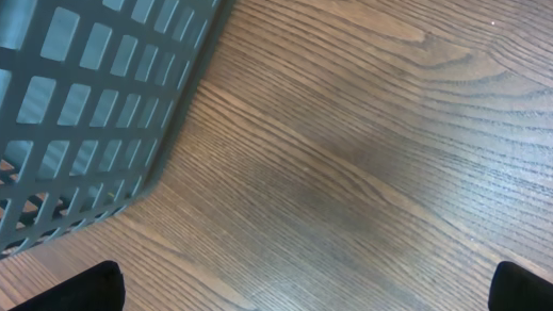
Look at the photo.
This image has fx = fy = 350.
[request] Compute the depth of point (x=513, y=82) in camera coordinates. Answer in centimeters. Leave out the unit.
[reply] 25.3
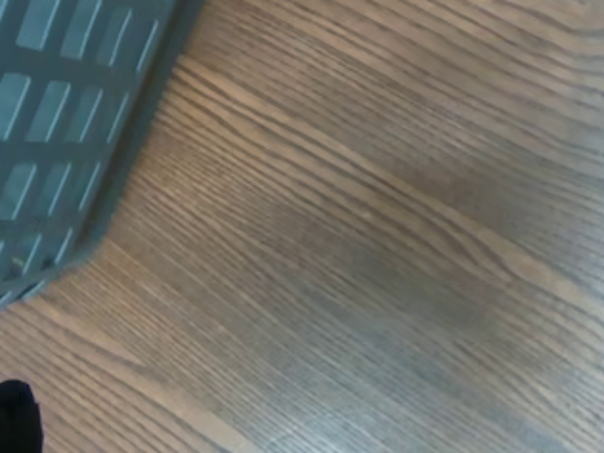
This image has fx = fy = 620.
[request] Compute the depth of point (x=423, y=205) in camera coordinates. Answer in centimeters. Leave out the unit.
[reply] 29.8
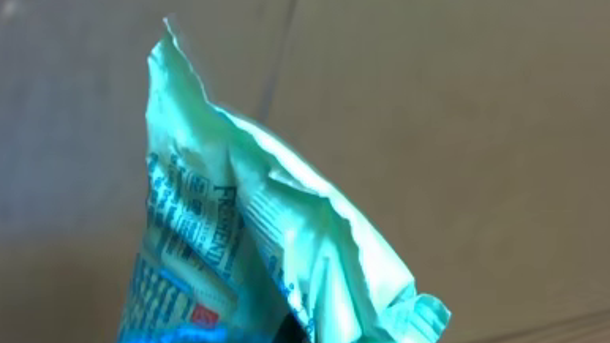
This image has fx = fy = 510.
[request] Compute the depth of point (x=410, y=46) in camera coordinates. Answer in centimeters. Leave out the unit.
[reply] 24.1
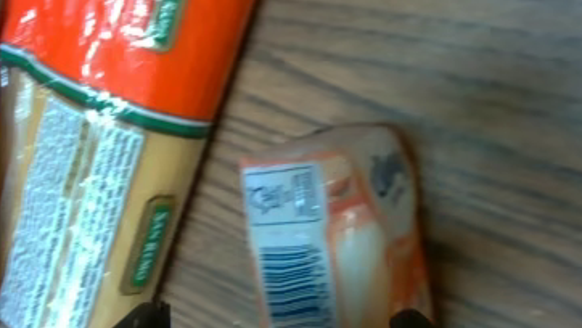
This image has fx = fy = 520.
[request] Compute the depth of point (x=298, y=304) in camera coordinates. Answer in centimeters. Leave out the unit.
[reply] 10.4
